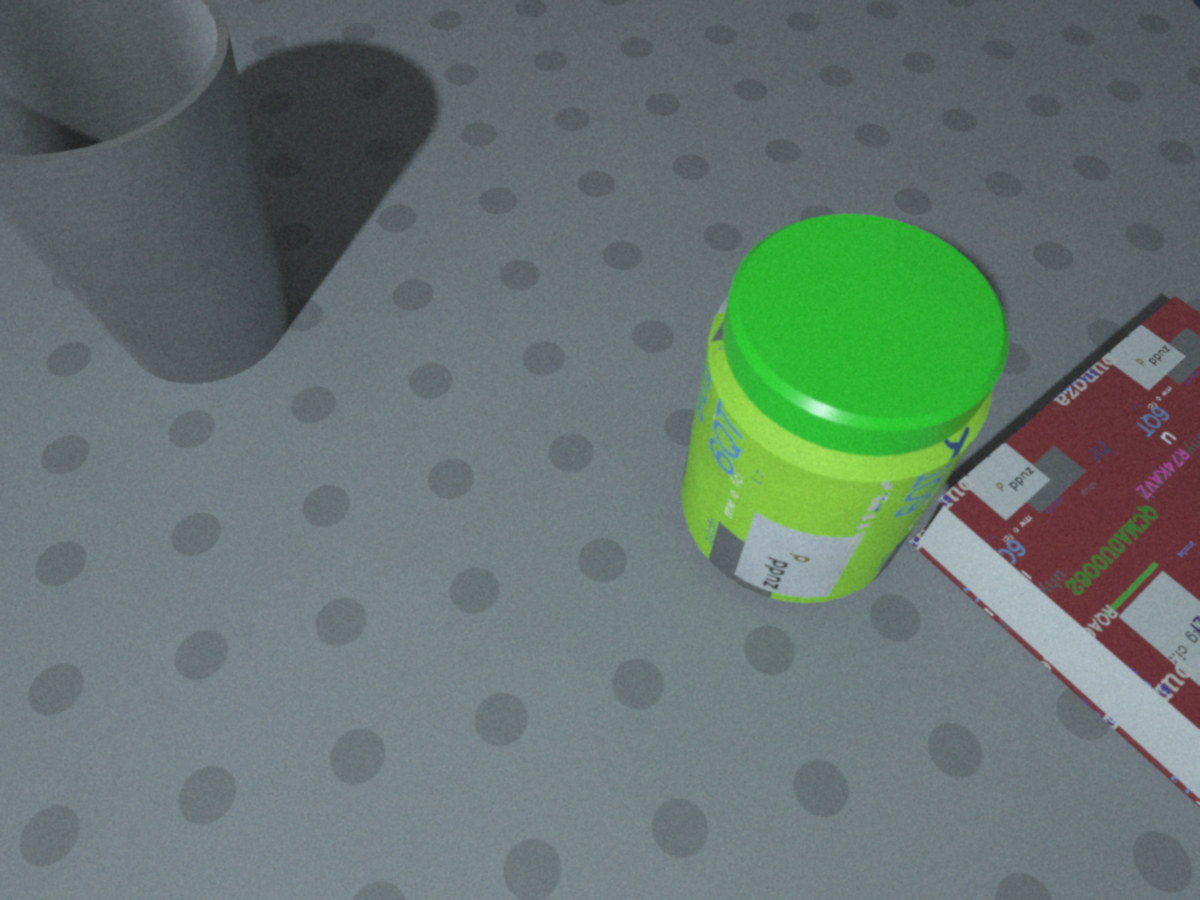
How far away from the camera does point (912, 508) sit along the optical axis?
240 millimetres

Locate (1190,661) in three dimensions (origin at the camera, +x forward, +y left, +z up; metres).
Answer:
(0.251, -0.160, -0.057)

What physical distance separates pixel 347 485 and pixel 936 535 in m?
0.191

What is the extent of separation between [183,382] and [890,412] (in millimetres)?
246

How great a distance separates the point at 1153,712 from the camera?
0.836 ft

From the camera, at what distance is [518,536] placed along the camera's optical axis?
0.300m

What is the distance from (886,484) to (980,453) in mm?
117

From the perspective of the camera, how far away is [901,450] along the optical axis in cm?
21.3

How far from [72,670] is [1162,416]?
1.128 ft

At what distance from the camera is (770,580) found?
274mm

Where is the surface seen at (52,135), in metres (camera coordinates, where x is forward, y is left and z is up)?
(0.295, 0.175, 0.100)

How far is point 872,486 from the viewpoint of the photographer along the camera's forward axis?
0.221m

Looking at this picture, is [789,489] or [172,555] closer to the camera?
[789,489]

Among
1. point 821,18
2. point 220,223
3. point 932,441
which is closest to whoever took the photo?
point 932,441

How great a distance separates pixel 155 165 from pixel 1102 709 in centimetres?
30.6

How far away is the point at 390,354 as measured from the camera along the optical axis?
338 mm

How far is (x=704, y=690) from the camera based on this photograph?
0.274m

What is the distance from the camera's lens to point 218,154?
260 mm

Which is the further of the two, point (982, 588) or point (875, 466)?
point (982, 588)

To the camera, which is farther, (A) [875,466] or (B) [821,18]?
(B) [821,18]

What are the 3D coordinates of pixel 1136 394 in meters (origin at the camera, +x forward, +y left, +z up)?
(0.297, -0.172, 0.018)

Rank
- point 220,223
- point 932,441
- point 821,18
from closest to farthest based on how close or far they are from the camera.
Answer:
point 932,441 < point 220,223 < point 821,18

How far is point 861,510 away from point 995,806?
10.0 centimetres
